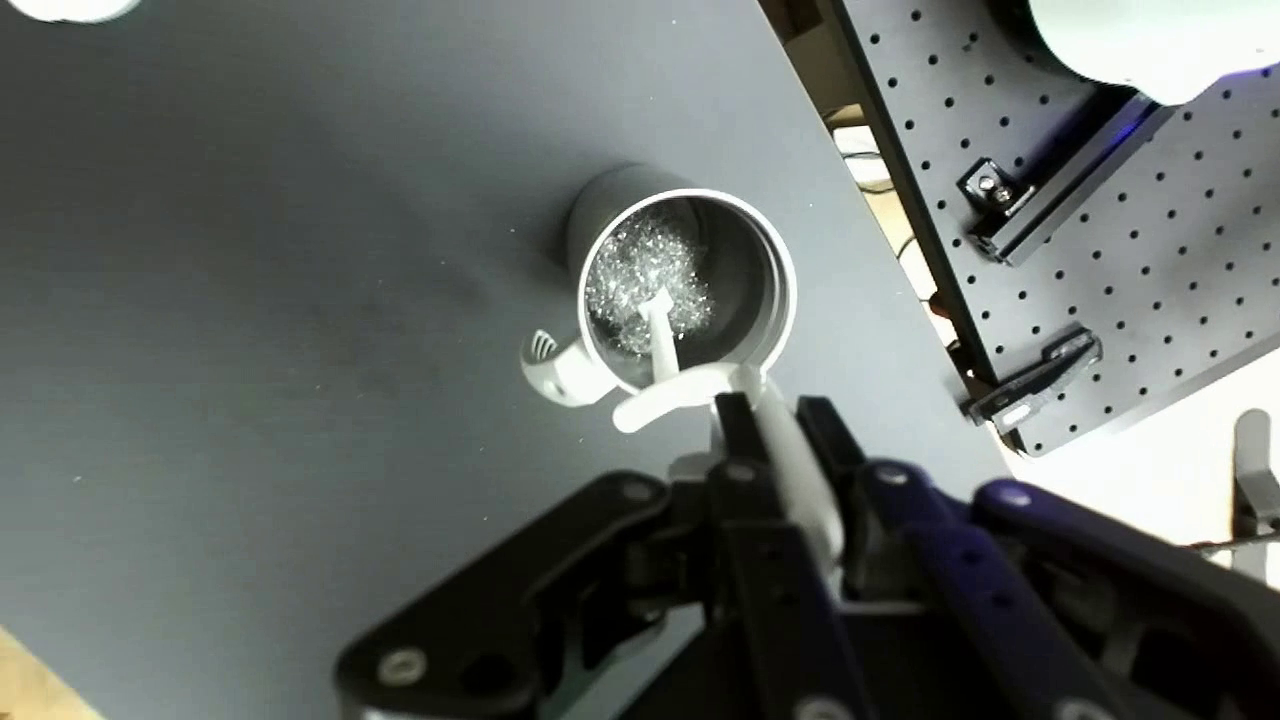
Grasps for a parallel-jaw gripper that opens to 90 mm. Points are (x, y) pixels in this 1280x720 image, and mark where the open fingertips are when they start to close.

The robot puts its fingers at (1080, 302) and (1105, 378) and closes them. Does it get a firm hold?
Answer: No

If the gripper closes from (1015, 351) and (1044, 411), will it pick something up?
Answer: Yes

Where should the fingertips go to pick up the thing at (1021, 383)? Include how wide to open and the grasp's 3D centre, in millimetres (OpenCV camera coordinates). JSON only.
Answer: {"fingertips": [[1018, 343], [1055, 410]], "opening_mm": 65, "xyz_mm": [295, 10, 549]}

